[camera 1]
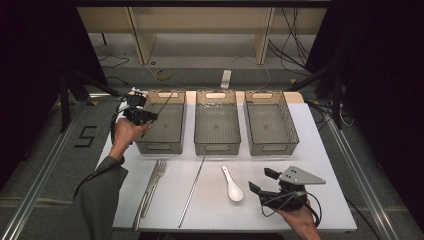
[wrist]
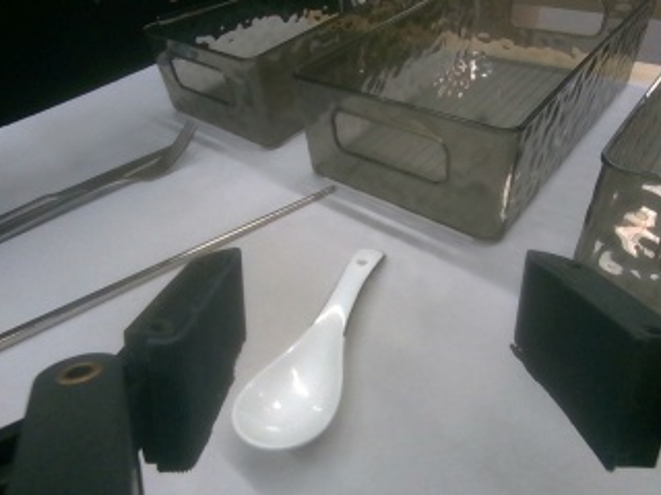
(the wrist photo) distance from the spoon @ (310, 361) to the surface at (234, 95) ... 237 millimetres
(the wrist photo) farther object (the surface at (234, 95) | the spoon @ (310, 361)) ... the surface at (234, 95)
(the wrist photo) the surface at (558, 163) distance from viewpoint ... 302 millimetres
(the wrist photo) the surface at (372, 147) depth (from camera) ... 291 millimetres
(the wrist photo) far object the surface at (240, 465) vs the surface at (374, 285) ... the surface at (374, 285)
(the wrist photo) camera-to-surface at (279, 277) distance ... 268 millimetres
